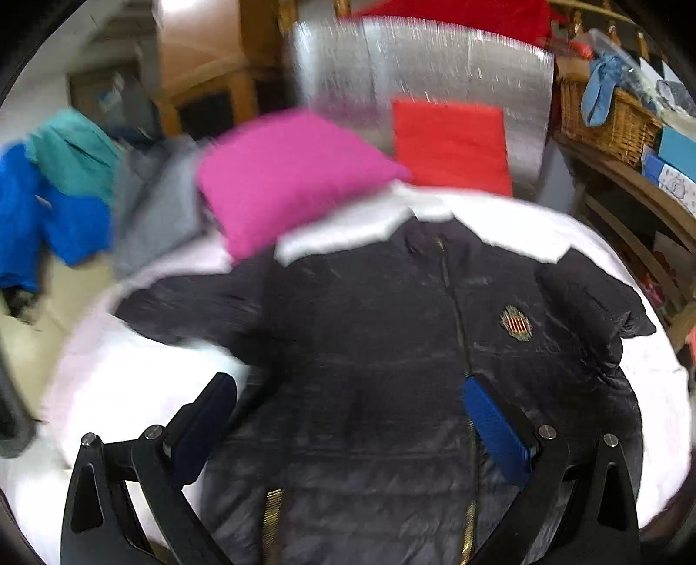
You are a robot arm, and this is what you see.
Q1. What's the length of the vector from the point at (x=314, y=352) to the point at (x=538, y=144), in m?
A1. 1.085

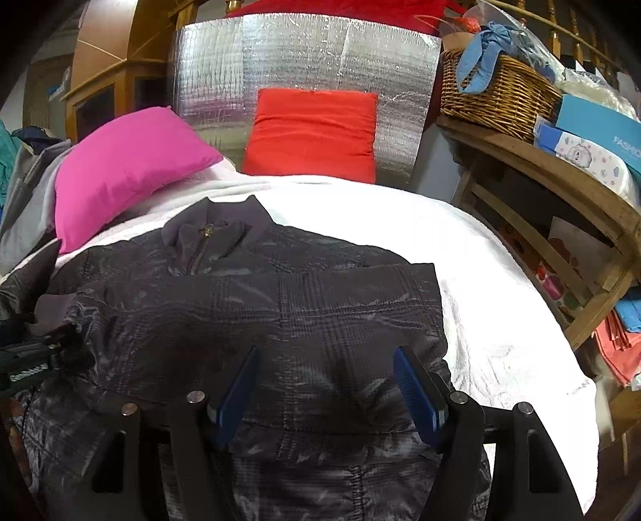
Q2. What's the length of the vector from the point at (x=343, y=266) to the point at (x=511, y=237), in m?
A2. 0.924

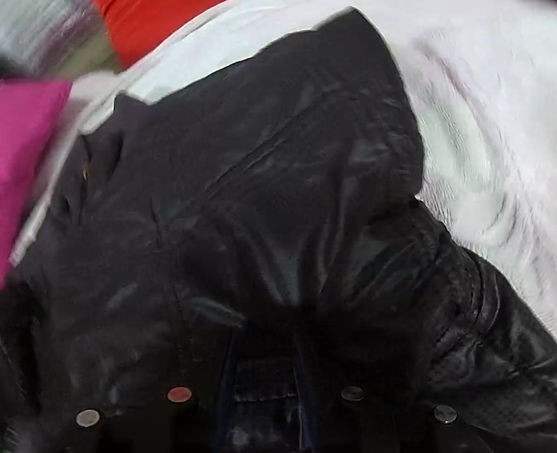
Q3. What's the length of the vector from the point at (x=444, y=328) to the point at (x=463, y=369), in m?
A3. 0.020

